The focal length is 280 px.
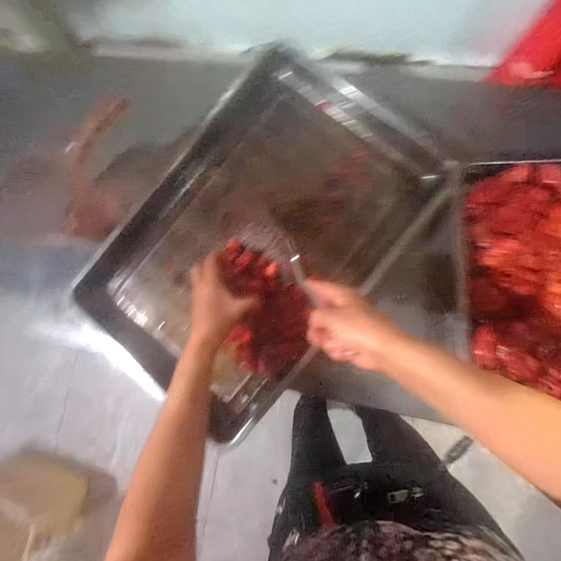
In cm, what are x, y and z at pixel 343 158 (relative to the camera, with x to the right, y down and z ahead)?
(11.3, -21.9, 49.6)

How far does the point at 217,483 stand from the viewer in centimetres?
127.3

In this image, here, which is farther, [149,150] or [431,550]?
[149,150]

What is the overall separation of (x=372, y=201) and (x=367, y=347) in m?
0.291

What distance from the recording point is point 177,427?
1.022ft

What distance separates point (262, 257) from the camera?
0.462 meters

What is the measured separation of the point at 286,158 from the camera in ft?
1.706

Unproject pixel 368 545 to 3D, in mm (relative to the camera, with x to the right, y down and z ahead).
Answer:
(75, 227, 238)

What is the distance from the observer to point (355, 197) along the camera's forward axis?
0.488 m

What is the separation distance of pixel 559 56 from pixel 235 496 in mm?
1723

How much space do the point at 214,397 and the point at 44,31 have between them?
107.7 centimetres

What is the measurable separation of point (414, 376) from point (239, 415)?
1.014ft

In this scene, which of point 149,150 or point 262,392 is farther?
point 149,150

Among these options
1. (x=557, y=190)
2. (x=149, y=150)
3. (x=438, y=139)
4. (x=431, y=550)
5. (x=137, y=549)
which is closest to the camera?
(x=431, y=550)

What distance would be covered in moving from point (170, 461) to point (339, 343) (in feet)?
0.727

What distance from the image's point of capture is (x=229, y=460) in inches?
50.70

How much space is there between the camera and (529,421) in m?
0.243

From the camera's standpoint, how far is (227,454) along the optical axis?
1.290 m

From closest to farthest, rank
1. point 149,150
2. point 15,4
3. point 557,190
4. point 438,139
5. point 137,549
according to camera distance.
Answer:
point 137,549 → point 557,190 → point 438,139 → point 149,150 → point 15,4

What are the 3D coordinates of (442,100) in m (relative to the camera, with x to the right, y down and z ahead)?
(0.279, -0.310, 0.478)

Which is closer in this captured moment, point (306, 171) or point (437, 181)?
point (437, 181)

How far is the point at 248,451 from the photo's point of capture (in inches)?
51.10

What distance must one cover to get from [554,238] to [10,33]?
1.305 m
